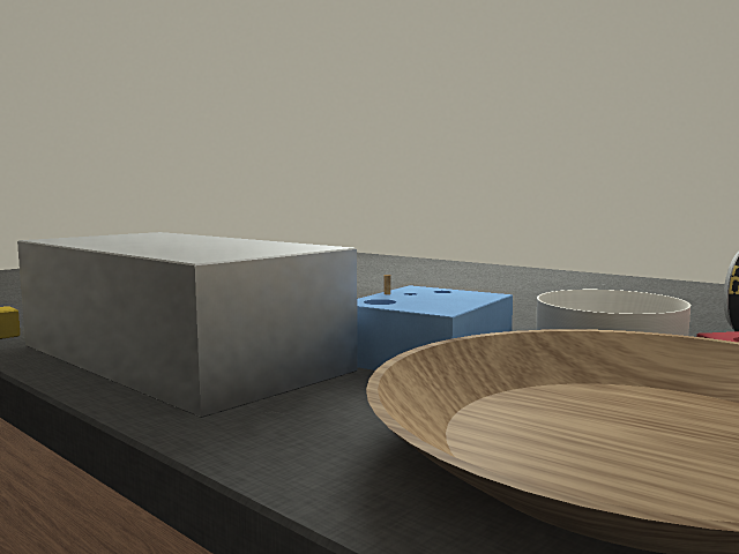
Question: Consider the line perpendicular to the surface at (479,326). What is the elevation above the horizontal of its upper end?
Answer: ~0 deg

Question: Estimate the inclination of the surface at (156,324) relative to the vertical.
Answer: ~0 deg

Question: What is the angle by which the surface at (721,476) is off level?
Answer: ~0 deg

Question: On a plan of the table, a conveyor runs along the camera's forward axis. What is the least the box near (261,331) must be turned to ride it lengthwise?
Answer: ~47 deg

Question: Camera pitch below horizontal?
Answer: ~8 deg

